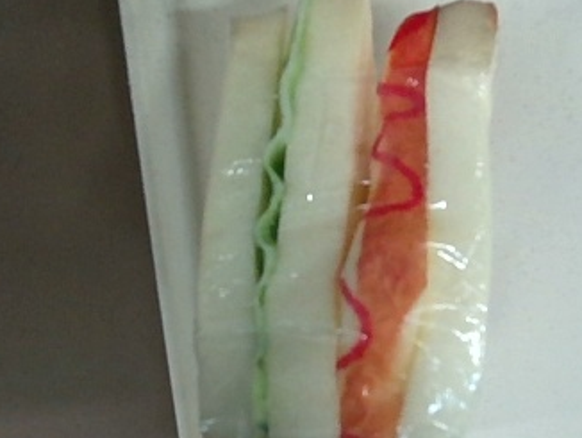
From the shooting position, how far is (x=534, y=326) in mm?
213

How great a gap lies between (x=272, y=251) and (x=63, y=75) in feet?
0.296

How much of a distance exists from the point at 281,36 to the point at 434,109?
0.119ft

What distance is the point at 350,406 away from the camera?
0.102 metres

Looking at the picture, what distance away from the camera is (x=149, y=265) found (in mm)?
199

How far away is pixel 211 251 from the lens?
0.387ft

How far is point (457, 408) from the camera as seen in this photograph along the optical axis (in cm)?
10.4

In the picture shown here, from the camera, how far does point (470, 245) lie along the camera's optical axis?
0.106 meters

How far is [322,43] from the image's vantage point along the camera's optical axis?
11.9cm

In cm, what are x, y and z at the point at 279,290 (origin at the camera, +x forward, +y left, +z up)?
(10.8, 0.1, -1.1)

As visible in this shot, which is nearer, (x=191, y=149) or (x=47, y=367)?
(x=191, y=149)

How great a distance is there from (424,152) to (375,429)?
0.043 m

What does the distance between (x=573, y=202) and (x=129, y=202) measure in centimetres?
12.4

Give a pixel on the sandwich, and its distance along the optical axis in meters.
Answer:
[354, 290], 0.105 meters

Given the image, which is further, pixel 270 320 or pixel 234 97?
pixel 234 97

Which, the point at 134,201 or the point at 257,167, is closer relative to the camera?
the point at 257,167

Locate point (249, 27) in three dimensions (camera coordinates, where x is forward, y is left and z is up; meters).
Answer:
(0.134, 0.008, 0.037)

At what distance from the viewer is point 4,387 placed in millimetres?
215
